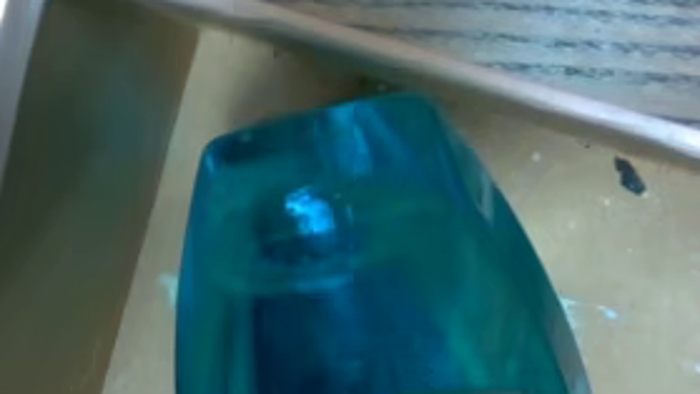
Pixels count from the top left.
Input: So how far away from us is the surface at (437, 212) in this picture in centimetres? Number only.
Output: 11.3
Input: distance camera the surface at (131, 189)
(in centimetres) Number only.
Output: 17.8
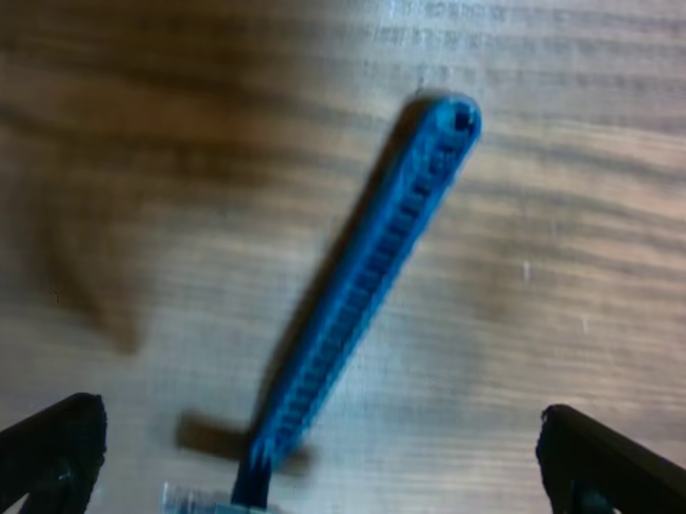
Input: So how far away from us is the surface at (613, 190) in this picture in centimetres? Number only.
Output: 10.1
Input: distance camera the surface at (600, 411)
(in centimetres) Number only.
Output: 12.9
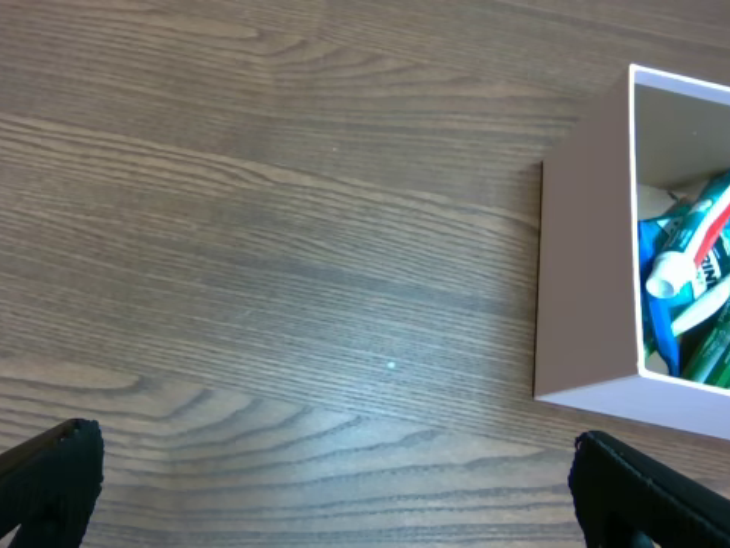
Input: So how far away from us is the surface at (66, 78) in this picture in centimetres? Number only.
Output: 34.7
Input: distance camera the surface at (283, 335)
(in centimetres) Number only.
Output: 31.0
